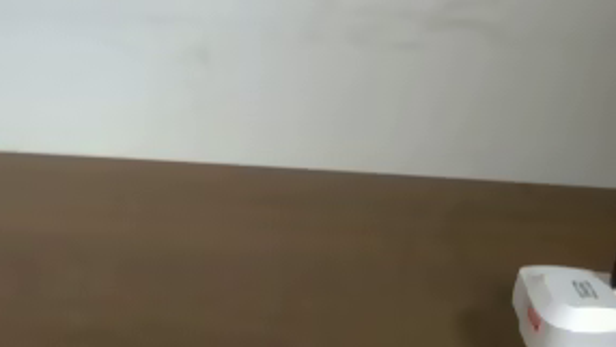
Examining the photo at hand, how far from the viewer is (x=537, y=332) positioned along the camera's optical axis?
0.362 metres

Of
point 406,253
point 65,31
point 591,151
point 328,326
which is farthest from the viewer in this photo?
point 591,151

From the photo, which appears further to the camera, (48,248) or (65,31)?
(65,31)

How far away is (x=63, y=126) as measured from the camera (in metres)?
0.616

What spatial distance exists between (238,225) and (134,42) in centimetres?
18.5

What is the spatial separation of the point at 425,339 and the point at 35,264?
0.260 m

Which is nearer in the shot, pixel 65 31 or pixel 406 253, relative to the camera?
pixel 406 253

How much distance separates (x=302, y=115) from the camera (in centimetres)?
61.6

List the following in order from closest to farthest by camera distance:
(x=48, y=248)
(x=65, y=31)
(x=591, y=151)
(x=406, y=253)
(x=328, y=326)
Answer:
(x=328, y=326) < (x=48, y=248) < (x=406, y=253) < (x=65, y=31) < (x=591, y=151)

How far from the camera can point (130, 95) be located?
0.607 meters

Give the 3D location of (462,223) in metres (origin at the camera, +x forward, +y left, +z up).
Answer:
(0.559, -0.118, -0.040)

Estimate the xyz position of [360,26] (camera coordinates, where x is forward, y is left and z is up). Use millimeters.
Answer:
(587, -41, 117)

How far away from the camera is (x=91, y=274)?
0.450 meters

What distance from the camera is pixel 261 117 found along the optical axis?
0.615m

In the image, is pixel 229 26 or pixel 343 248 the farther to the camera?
pixel 229 26

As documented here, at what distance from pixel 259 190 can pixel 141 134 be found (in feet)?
0.405

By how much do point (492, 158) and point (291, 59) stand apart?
0.195 m

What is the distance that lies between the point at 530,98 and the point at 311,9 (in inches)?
7.77

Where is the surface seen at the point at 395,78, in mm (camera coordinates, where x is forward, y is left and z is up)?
(605, -71, 77)

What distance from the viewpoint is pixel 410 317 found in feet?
1.427

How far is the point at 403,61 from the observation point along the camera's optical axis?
23.58 inches

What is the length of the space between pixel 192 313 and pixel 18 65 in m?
0.310

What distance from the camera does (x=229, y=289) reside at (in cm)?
44.7
